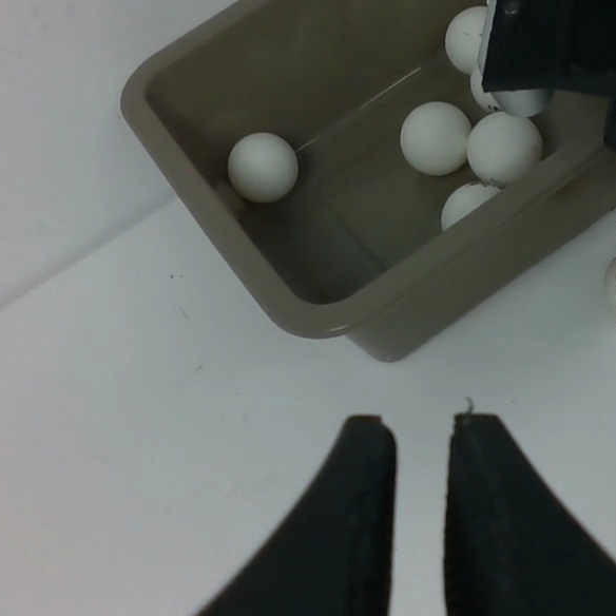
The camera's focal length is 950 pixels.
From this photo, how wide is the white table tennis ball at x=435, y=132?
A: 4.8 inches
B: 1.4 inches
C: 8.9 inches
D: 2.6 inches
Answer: B
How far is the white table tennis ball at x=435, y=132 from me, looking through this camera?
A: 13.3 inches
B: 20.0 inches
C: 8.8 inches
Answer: B
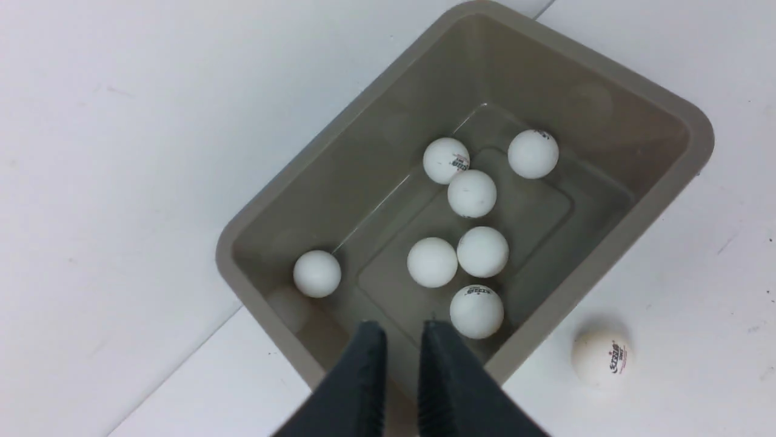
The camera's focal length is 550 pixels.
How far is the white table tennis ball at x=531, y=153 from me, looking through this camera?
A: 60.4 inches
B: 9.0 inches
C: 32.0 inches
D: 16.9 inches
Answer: D
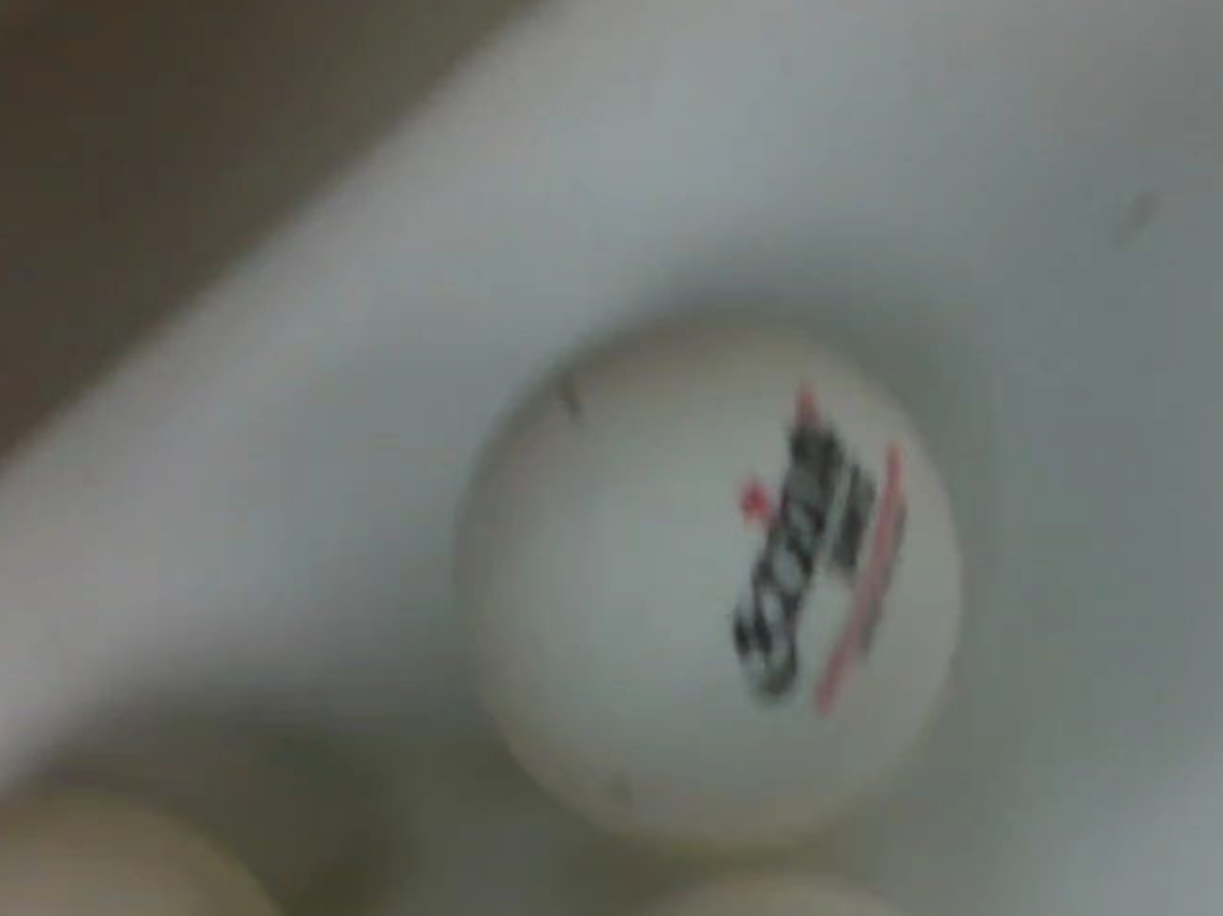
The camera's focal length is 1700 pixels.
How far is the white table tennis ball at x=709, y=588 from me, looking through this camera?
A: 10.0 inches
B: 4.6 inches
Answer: B
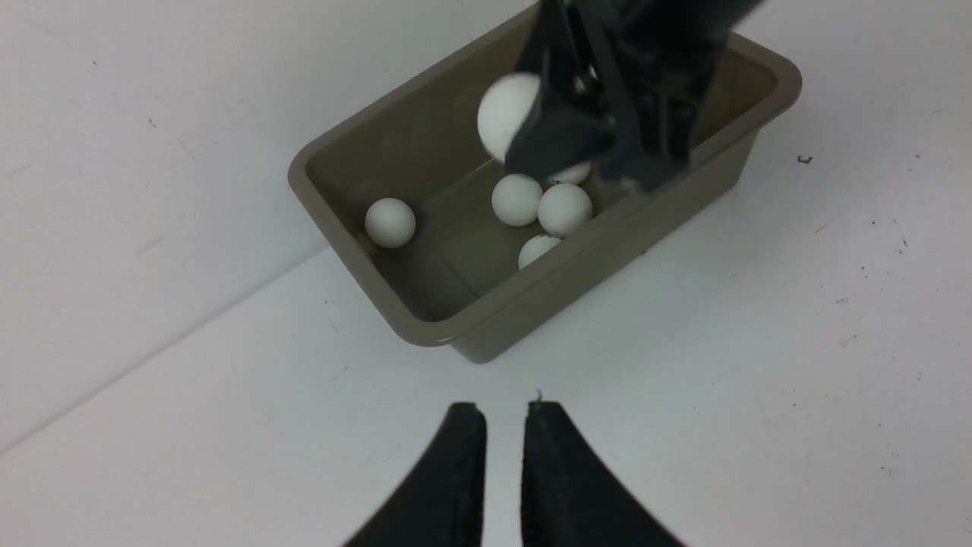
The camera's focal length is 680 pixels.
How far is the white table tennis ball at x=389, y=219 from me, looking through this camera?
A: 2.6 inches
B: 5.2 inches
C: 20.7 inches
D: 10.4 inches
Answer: C
